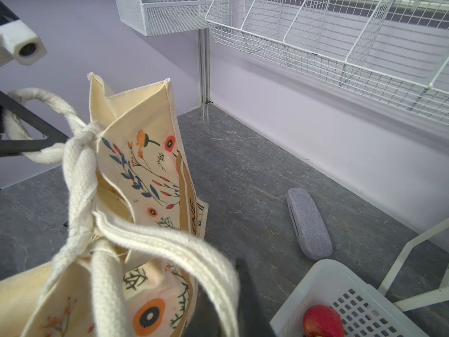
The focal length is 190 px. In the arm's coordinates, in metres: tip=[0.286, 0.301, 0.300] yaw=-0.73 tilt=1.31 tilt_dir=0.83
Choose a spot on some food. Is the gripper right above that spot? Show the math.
Food: pixel (322, 324)
Spot straight below the gripper: below the picture
Offset right in the picture ≈ 0.144 m
Offset up in the picture ≈ 0.018 m
Picture right, in the arm's axes = (cos(yaw), sin(yaw)) = (cos(-0.73), sin(-0.73)) = (0.745, -0.667)
Picture up, in the arm's axes = (-sin(yaw), cos(yaw)) = (0.667, 0.745)
Move = offset right · picture right + offset up · picture up = 0.144 · (0.745, -0.667) + 0.018 · (0.667, 0.745) = (0.119, -0.083) m
New position = tip + move = (0.286, 0.301) + (0.119, -0.083) = (0.405, 0.218) m
Length of the move = √(0.119² + (-0.083)²) = 0.145 m
Lined up (within 0.02 m)? 0.145 ≥ 0.02, so no
